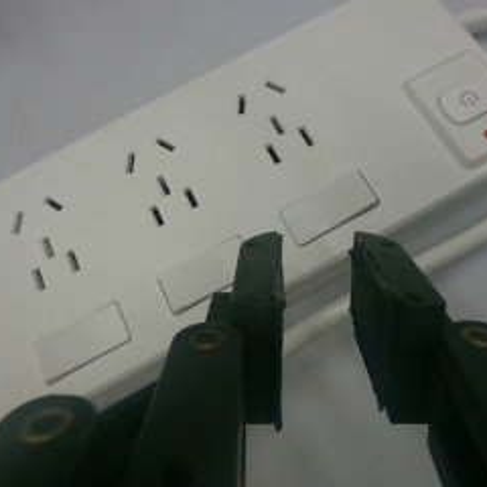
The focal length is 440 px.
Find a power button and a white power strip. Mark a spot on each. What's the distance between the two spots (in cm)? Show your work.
Power button: at (467, 100), depth ≈ 14.4 cm
White power strip: at (345, 132), depth ≈ 14.9 cm
Offset across the image ≈ 4.1 cm
Depth offset = 14.9 - 14.4 = 0.5 cm
Straight-line distance = √(offset across the image² + depth offset²) = √(4.1² + 0.5²) = 4.1 cm
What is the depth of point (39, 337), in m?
0.139
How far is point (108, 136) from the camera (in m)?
0.160
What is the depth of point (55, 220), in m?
0.152
